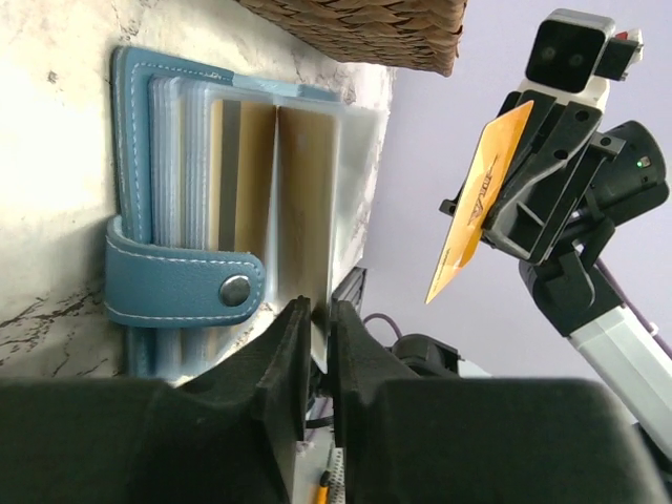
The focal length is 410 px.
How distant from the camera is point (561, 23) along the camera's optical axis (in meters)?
0.259

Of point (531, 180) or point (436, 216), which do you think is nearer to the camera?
point (531, 180)

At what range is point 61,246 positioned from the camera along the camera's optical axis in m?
0.094

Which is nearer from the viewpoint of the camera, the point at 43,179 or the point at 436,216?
the point at 43,179

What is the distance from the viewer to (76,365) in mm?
107

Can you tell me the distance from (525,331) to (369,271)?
0.952 feet

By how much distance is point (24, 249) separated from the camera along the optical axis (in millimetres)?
86

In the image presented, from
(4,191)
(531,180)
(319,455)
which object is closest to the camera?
(4,191)

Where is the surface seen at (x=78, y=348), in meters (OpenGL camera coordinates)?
(-0.068, -0.024, -0.107)

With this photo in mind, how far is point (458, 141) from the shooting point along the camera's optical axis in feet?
2.221

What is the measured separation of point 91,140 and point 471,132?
661 mm

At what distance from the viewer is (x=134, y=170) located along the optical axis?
0.105 m

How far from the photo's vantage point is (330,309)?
0.464 feet

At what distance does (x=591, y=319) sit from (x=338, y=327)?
31.8cm

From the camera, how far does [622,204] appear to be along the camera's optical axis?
1.060ft

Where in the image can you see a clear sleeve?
(320, 311)

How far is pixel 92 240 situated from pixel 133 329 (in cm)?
2.9

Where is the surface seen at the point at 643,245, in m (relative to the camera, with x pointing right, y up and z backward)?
(0.472, 0.019, -0.632)
